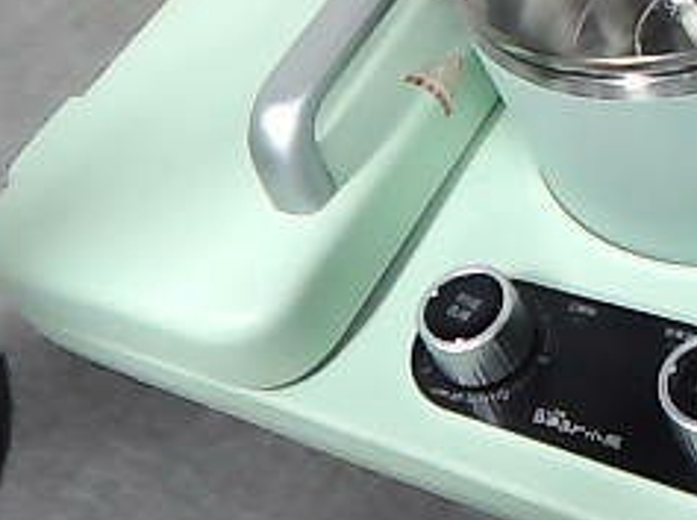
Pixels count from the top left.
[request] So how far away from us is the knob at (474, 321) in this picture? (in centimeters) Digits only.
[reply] 40.9
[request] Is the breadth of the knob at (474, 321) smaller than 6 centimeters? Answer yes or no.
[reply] Yes.
